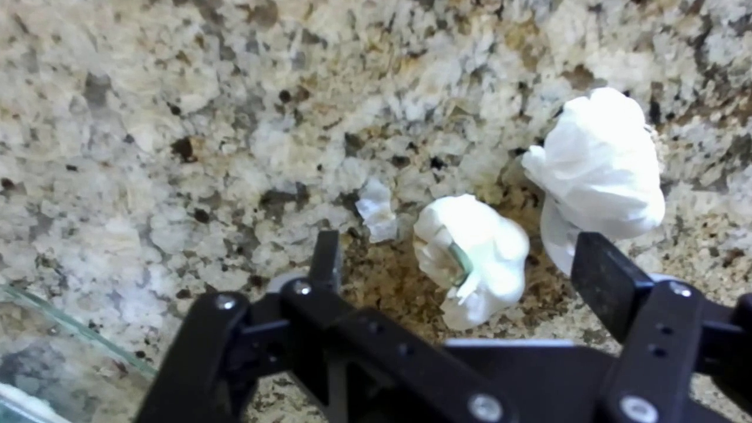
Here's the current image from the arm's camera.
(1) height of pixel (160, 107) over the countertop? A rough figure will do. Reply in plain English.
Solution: Relative to the countertop, the height of pixel (160, 107) is 0 cm.
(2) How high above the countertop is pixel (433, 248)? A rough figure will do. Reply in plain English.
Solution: Relative to the countertop, the height of pixel (433, 248) is 3 cm.
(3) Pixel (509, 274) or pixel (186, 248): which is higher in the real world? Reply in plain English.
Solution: Of pixel (509, 274) and pixel (186, 248), pixel (509, 274) is higher.
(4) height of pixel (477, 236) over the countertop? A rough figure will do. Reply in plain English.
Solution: Relative to the countertop, the height of pixel (477, 236) is 3 cm.
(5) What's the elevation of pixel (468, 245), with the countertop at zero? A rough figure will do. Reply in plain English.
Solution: Measured up from the countertop, pixel (468, 245) is at 4 cm.
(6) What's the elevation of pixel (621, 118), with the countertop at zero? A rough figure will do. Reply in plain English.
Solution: Measured up from the countertop, pixel (621, 118) is at 3 cm.
